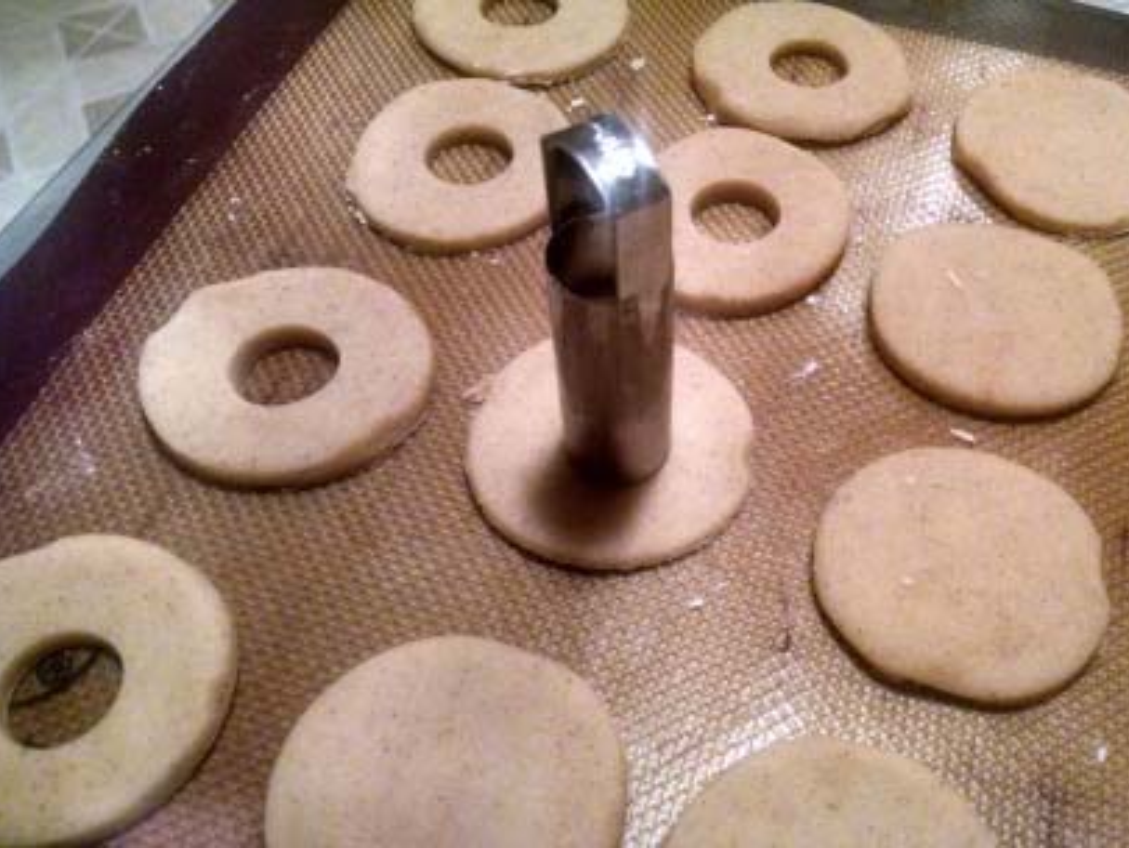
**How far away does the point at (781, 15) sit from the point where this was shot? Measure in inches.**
The z-distance from the camera to the point at (781, 15) is 16.8 inches.

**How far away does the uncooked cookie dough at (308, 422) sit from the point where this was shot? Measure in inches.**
The z-distance from the camera to the uncooked cookie dough at (308, 422) is 13.1 inches.

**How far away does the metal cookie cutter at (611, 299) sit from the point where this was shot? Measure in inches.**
The z-distance from the camera to the metal cookie cutter at (611, 299) is 11.3 inches.

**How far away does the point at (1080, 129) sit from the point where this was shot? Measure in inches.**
The z-distance from the camera to the point at (1080, 129) is 16.1 inches.

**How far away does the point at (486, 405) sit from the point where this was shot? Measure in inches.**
The z-distance from the camera to the point at (486, 405) is 13.5 inches.

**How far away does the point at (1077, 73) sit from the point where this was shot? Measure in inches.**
The z-distance from the camera to the point at (1077, 73) is 16.8 inches.

